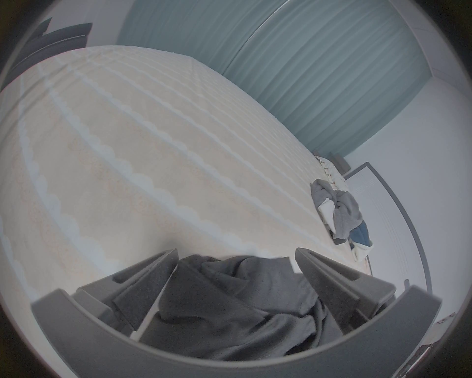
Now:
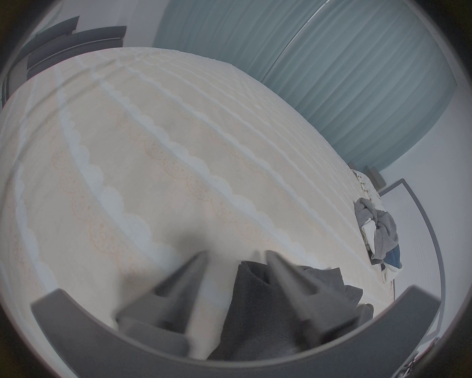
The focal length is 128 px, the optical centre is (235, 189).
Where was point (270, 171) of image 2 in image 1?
[186, 153]
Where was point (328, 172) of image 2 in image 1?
[278, 155]
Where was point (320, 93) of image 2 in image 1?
[282, 83]
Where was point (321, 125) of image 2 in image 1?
[284, 114]
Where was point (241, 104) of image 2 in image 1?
[179, 93]
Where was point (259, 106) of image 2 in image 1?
[202, 94]
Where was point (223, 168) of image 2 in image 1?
[129, 153]
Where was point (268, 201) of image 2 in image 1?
[173, 181]
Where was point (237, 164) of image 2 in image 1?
[146, 149]
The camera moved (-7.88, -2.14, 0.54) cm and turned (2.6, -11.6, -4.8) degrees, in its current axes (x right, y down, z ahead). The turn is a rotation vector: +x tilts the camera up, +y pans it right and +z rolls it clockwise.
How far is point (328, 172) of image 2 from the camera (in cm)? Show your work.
Match in image 1: (278, 155)
Lens distortion: too large to triangulate
Depth ≈ 35.5 cm
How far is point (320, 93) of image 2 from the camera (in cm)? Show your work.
Match in image 1: (282, 83)
Lens distortion: too large to triangulate
Depth ≈ 86.8 cm
